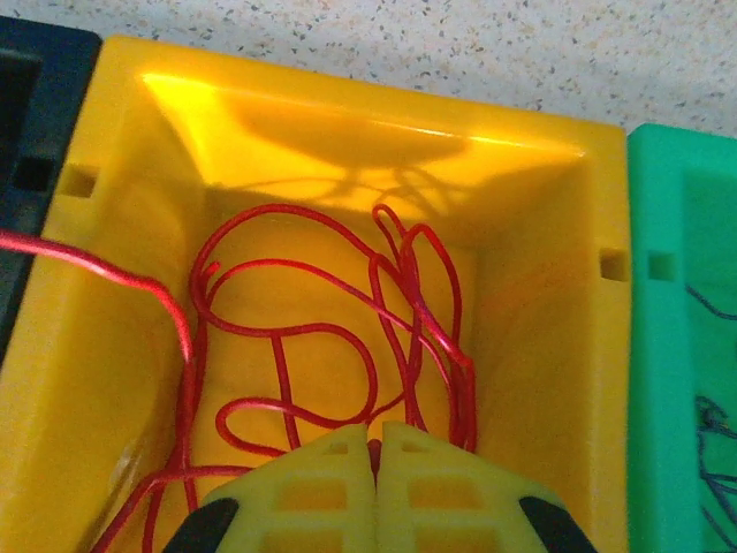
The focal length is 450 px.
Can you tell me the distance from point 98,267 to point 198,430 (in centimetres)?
8.3

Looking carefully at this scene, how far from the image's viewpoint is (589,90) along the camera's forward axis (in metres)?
0.199

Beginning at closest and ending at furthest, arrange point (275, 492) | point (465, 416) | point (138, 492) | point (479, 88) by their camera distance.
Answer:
point (275, 492) < point (138, 492) < point (465, 416) < point (479, 88)

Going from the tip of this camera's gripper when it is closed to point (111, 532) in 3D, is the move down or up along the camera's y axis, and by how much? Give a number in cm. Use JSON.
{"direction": "down", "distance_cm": 2.6}

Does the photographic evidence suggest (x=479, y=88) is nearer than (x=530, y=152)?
No

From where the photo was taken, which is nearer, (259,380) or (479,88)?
(259,380)

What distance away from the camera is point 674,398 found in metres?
0.090

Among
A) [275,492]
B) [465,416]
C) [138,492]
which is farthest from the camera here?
[465,416]

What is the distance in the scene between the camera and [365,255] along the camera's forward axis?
0.521ft

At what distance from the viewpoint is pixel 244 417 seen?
0.152 metres

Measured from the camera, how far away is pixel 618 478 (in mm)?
86

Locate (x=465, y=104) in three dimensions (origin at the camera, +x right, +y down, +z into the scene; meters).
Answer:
(0.022, -0.040, 0.101)

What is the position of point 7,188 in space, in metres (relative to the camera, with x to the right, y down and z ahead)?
(-0.071, -0.018, 0.087)

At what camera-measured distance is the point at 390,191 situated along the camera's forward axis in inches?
5.21

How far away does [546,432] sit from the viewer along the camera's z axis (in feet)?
0.338

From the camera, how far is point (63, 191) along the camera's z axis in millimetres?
88

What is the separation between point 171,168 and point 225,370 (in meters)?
0.072

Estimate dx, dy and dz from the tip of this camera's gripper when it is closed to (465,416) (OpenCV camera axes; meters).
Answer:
(0.029, 0.008, 0.050)

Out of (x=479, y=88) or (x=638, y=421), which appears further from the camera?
(x=479, y=88)

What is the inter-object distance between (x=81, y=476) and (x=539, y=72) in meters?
0.218

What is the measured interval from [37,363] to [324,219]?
3.53 inches

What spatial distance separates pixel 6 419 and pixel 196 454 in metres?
0.078

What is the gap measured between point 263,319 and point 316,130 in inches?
2.98

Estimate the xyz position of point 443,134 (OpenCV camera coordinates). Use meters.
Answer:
(0.017, -0.033, 0.101)

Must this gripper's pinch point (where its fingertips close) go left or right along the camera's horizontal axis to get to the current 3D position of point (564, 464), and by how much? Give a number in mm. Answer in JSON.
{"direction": "right", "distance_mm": 40}

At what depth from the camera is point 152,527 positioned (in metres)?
0.135

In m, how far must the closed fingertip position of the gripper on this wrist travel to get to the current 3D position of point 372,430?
0.061
